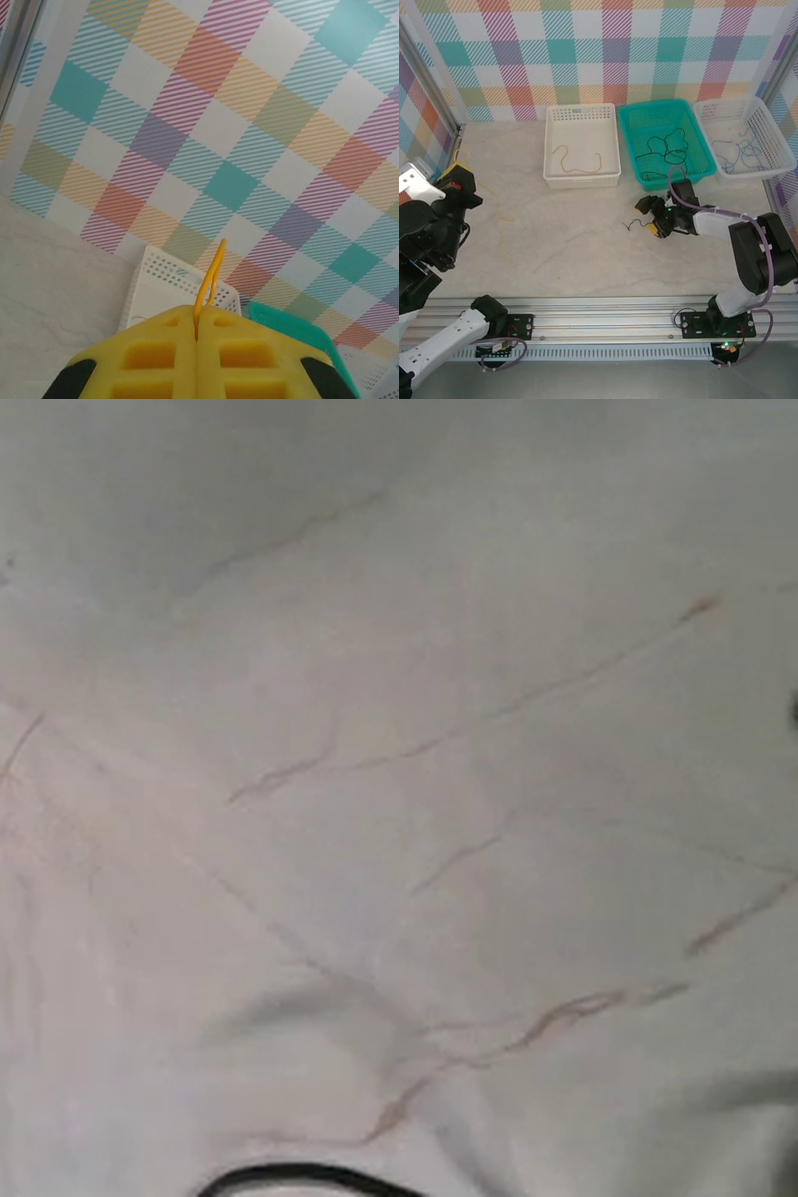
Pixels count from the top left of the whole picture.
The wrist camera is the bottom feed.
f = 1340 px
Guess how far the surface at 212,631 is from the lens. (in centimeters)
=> 11 cm
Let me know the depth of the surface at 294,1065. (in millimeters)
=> 123 mm
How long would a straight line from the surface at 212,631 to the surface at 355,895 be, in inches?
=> 1 in
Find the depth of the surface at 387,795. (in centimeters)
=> 10 cm
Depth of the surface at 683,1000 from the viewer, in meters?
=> 0.09 m
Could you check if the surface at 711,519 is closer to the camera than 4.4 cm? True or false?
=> False
